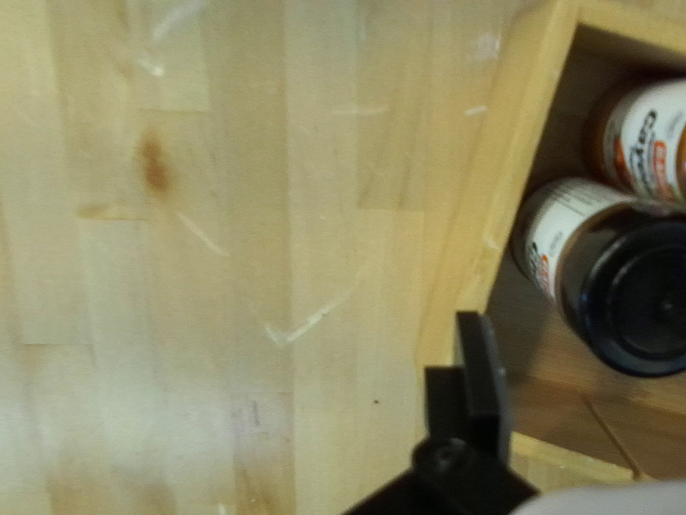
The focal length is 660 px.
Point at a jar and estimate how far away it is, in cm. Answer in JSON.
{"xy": [635, 268], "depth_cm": 16.7}
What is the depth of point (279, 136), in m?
0.261
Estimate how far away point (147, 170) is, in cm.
26.2
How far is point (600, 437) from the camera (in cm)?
25.5
